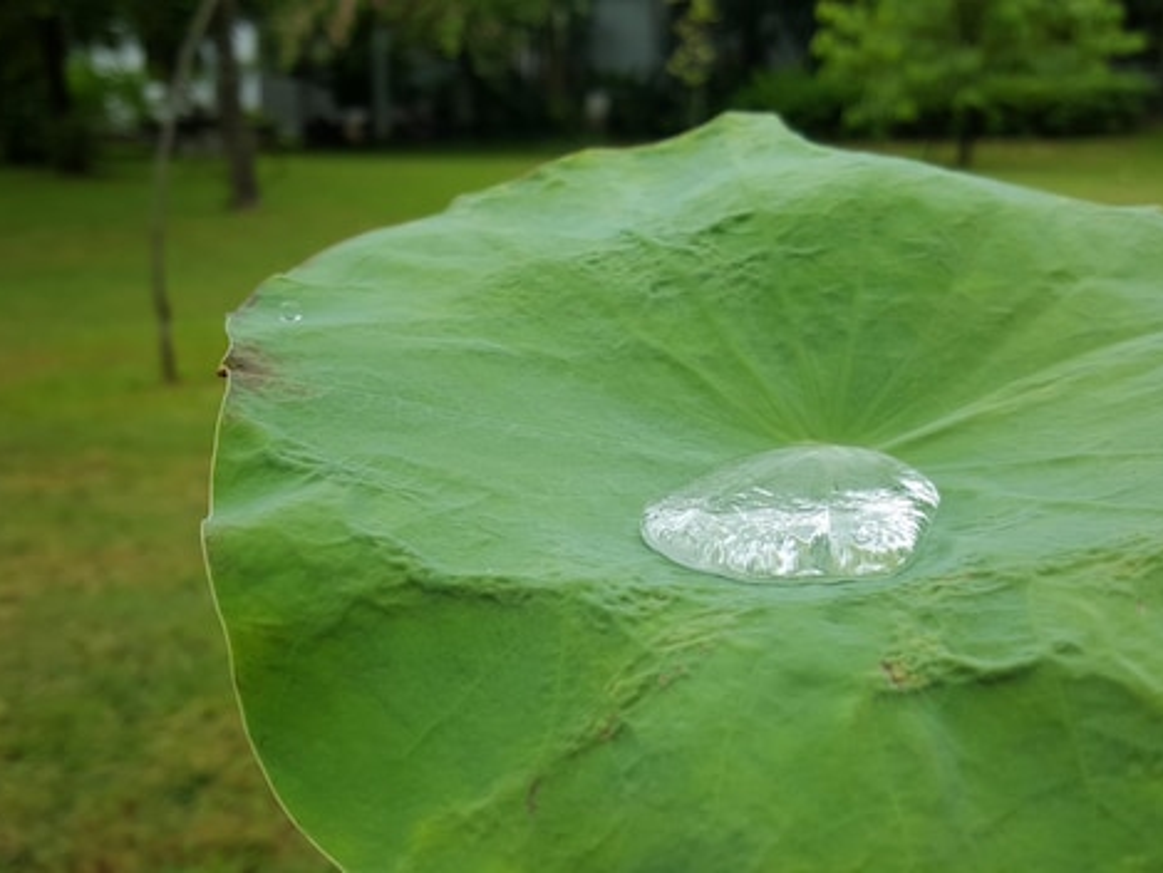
What's the depth to the surface at <921, 727>? Tell me briefly.
It's 48.5 centimeters away.
What's the length of the vector from the water bead at pixel <797, 517> to the surface at <712, 653>? Tell me briefly.
Around 3.3 centimeters, point to point.
Depth to the water bead at pixel <797, 517>, please. Tell me briefly.
Depth: 49.6 centimeters.
